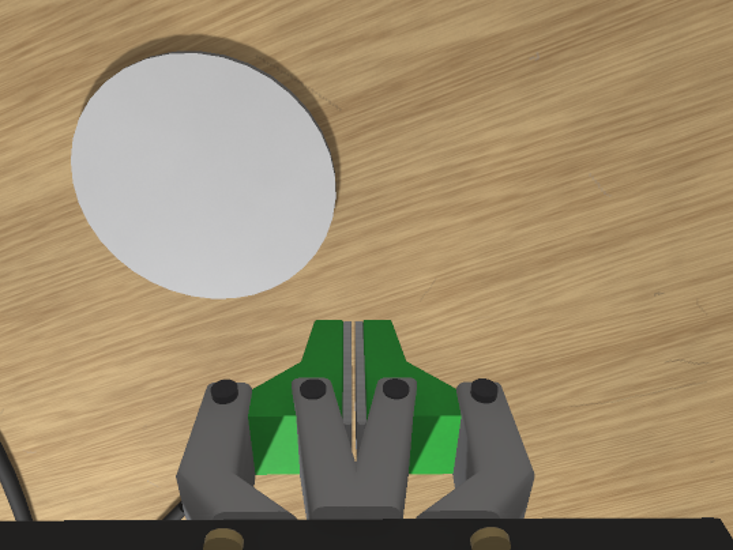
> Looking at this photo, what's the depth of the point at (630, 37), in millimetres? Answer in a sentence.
The point at (630, 37) is at a depth of 176 millimetres.
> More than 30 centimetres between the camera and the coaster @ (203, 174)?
No
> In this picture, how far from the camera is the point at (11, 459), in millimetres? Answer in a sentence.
The distance between the lens and the point at (11, 459) is 265 millimetres.
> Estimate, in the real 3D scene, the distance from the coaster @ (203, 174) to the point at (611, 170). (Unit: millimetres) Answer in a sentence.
The segment joining the coaster @ (203, 174) and the point at (611, 170) has a length of 140 millimetres.
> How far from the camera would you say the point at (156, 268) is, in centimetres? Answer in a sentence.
The depth of the point at (156, 268) is 20.9 centimetres.
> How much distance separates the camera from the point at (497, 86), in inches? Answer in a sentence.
Measured from the camera, the point at (497, 86) is 7.2 inches away.
